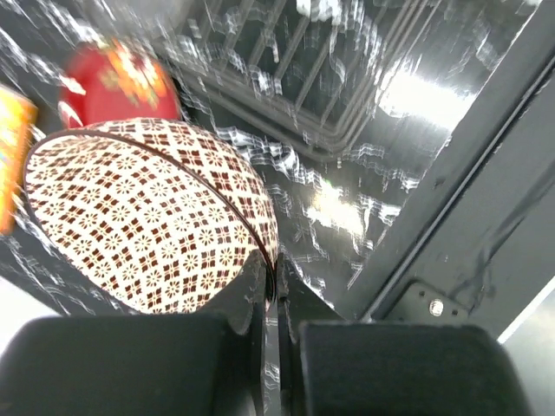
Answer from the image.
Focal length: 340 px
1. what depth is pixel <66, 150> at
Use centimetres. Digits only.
13.5
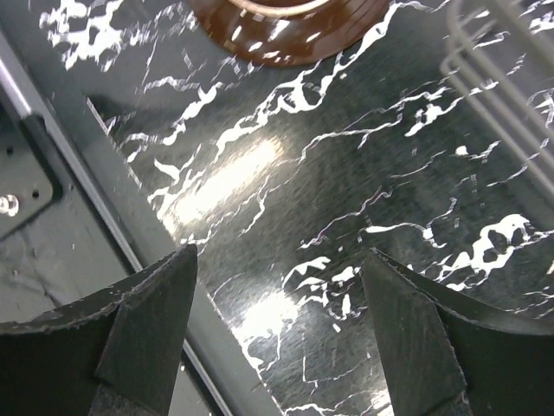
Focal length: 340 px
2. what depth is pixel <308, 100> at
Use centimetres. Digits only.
23.3
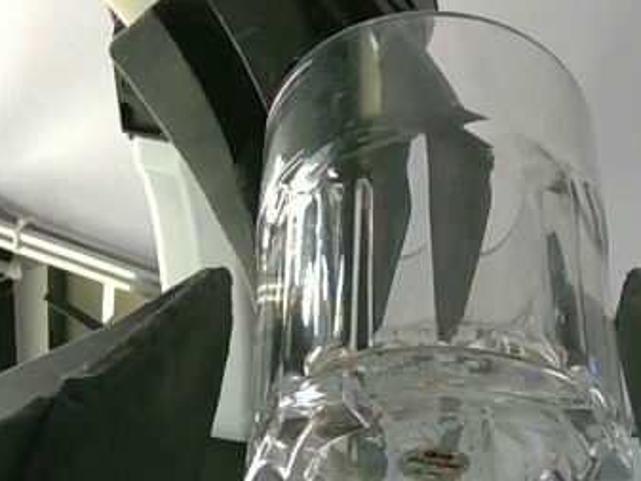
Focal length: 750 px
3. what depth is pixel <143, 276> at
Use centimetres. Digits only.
84.2
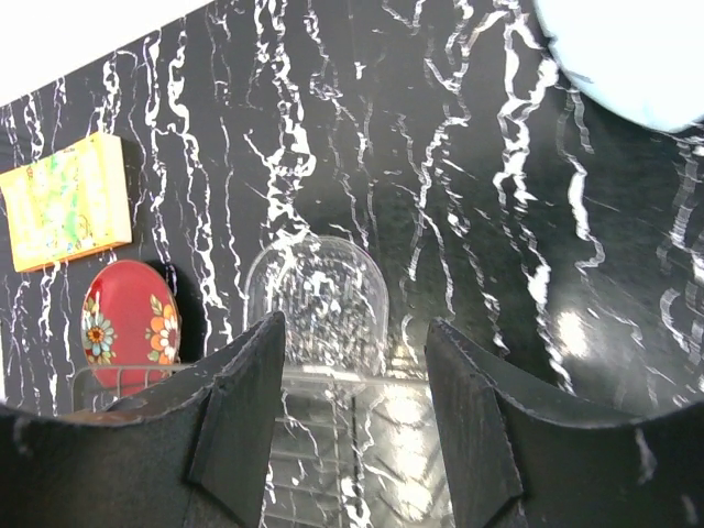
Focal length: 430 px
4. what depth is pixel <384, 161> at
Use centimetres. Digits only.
37.9
